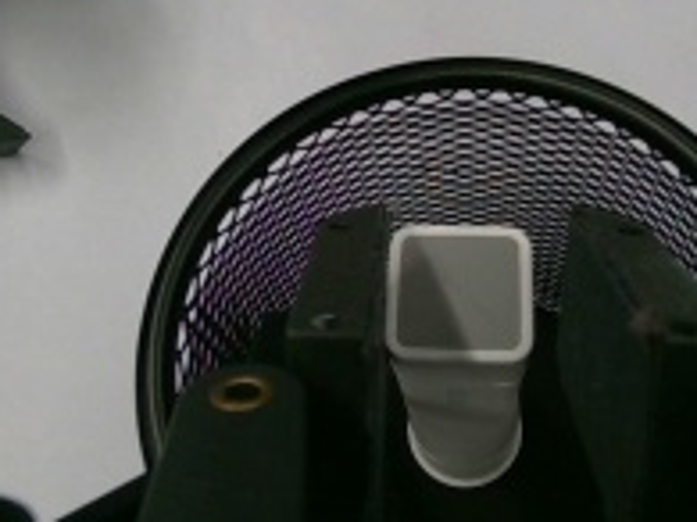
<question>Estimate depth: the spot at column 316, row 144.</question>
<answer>roughly 13.0 cm</answer>
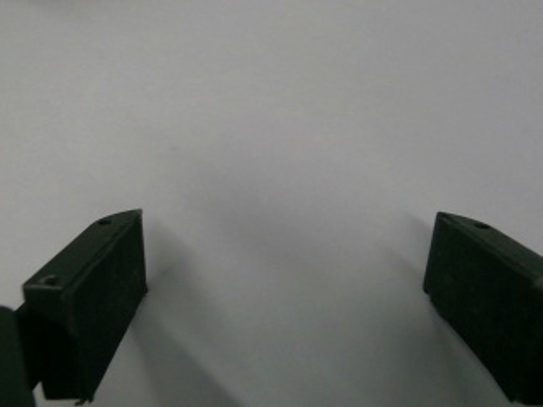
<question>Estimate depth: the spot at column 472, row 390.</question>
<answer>roughly 9.2 cm</answer>
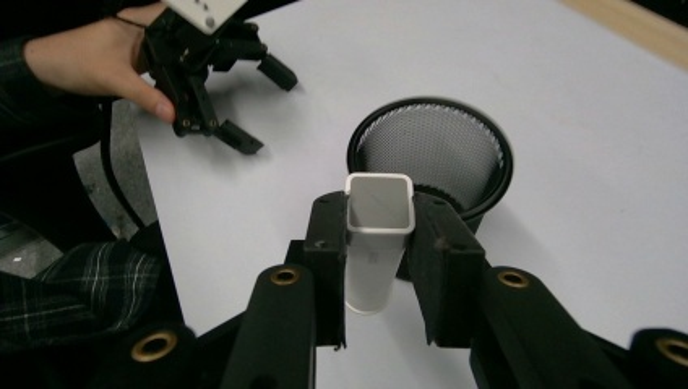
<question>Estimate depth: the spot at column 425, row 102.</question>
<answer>roughly 21.5 cm</answer>
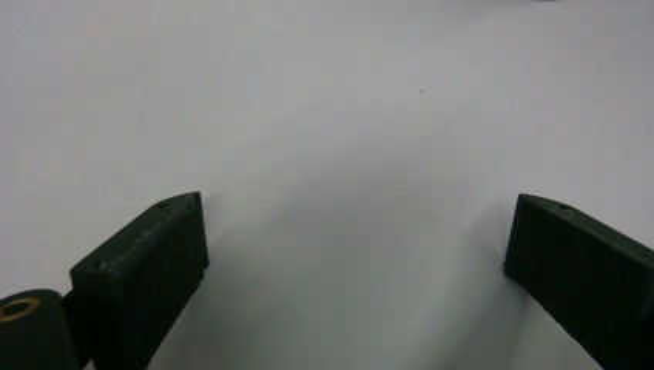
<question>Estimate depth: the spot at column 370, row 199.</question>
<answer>roughly 11.2 cm</answer>
